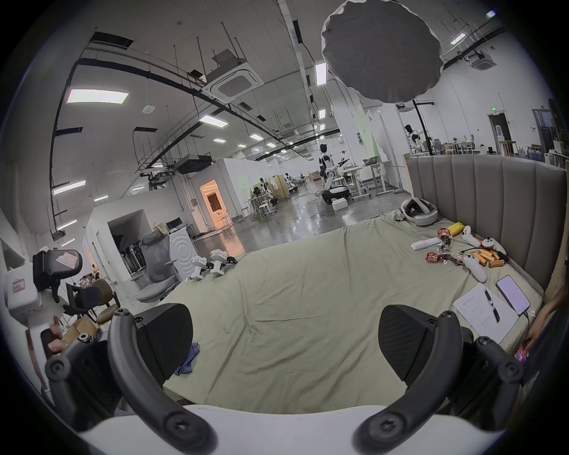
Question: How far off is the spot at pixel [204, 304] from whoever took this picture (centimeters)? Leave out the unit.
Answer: 80.7

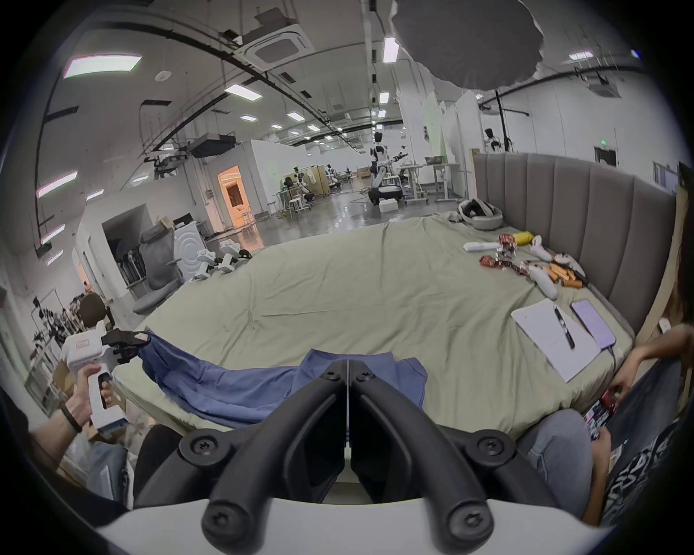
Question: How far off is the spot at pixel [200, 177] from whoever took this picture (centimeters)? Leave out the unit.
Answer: 585.8

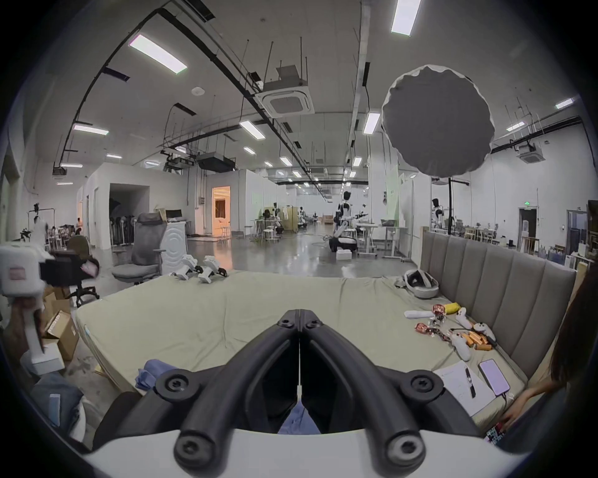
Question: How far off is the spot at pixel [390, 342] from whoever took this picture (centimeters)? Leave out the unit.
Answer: 52.0

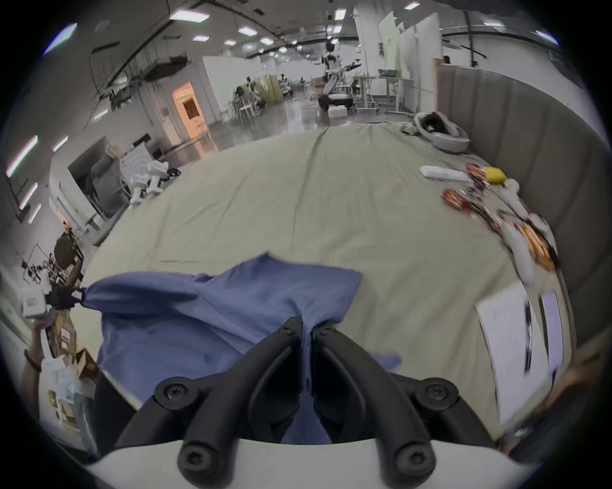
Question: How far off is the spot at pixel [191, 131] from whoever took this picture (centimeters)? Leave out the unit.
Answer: 528.5

